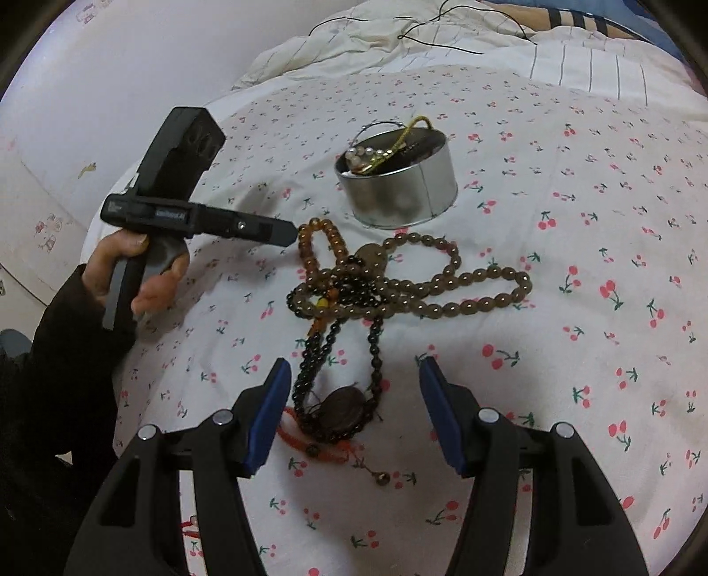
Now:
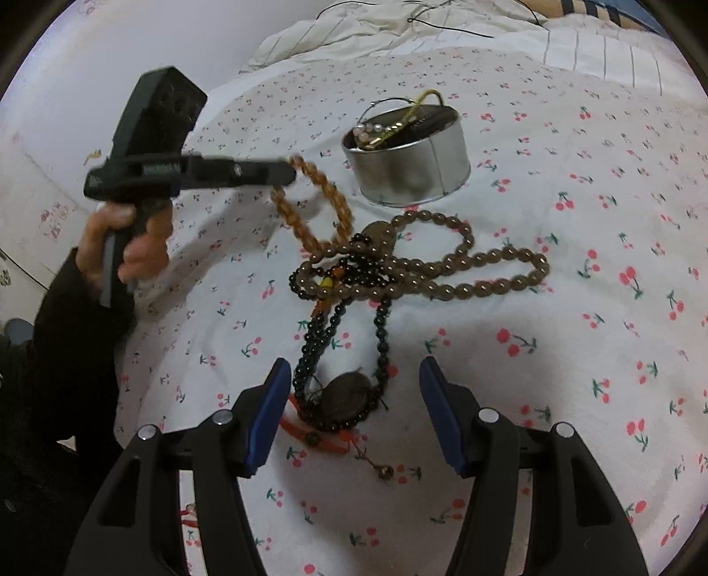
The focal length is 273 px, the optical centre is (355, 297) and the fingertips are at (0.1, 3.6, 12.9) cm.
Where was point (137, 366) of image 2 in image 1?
[136, 382]
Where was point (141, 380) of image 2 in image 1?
[141, 396]
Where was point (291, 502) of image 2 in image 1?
[294, 510]
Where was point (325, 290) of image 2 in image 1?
[321, 311]
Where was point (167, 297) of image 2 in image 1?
[165, 314]
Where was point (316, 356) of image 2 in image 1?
[313, 372]
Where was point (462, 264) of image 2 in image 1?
[449, 284]
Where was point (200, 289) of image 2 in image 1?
[198, 307]
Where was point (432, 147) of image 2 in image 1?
[421, 172]
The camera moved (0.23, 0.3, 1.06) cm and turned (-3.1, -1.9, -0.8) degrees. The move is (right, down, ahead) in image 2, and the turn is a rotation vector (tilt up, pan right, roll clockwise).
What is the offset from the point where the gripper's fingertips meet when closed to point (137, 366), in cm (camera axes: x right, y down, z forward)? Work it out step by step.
Match in image 1: (136, 382)
Lens distortion: too large to triangulate
Estimated depth ≈ 21.1 cm
Right of the camera ≈ -22.7 cm
Down from the camera ≈ 7.2 cm
Offset = (right, down, depth) - fingertips = (-22.7, 7.2, 21.1) - (0.1, 3.6, 12.9) = (-22.8, 3.6, 8.2) cm
Between the fingers? no
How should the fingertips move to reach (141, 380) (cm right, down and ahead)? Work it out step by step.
Match in image 1: (141, 396)
Lens distortion: too large to triangulate
Estimated depth ≈ 20.0 cm
Right of the camera ≈ -21.2 cm
Down from the camera ≈ 8.2 cm
Offset = (right, down, depth) - fingertips = (-21.2, 8.2, 20.0) - (0.1, 3.6, 12.9) = (-21.3, 4.6, 7.1) cm
Between the fingers? no
